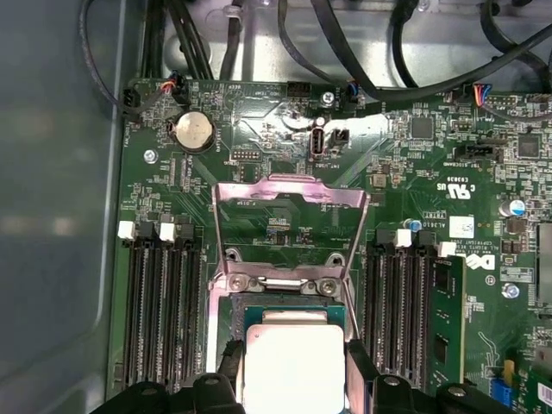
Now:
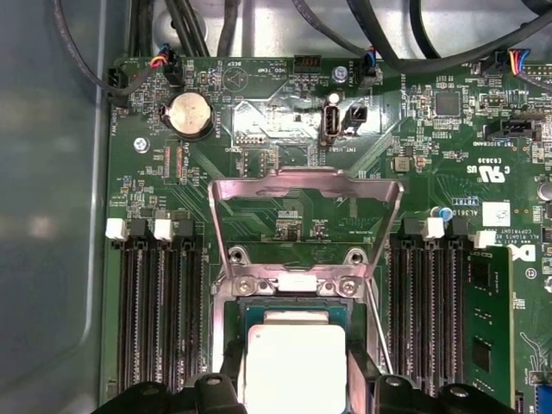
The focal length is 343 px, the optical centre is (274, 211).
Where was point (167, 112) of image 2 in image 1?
[174, 128]
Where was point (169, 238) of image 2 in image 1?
[172, 239]
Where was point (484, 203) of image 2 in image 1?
[451, 217]
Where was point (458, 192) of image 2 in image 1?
[428, 207]
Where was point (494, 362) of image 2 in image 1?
[449, 356]
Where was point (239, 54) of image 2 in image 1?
[239, 77]
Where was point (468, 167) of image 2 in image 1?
[438, 185]
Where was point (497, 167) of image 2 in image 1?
[463, 185]
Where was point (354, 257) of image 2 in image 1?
[335, 261]
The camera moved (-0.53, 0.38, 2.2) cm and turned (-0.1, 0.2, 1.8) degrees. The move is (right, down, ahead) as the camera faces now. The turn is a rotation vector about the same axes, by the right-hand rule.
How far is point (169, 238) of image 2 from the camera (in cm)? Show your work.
Match in image 1: (172, 239)
Lens distortion: small
Corrected for the turn = (172, 239) rotated by (0.1, -0.2, -1.8) degrees = (172, 242)
Parallax in y = 242 − 238 = 4 px, too small to triangulate
Estimated depth ≈ 14.5 cm
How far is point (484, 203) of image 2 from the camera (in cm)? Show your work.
Match in image 1: (451, 217)
Lens distortion: small
Corrected for the turn = (451, 217) rotated by (0.1, -0.2, -1.8) degrees = (450, 211)
Parallax in x = 450 − 484 = -34 px
Pixels from centre = 450 − 274 = 176 px
Depth = (focal length × move right − pixels from centre × move ahead) / parallax = (343 × (-0.53) − 176 × 2.2) / (-34) = (-181.79 − 387.2) / (-34) = -568.99 / (-34) = 16.7 cm
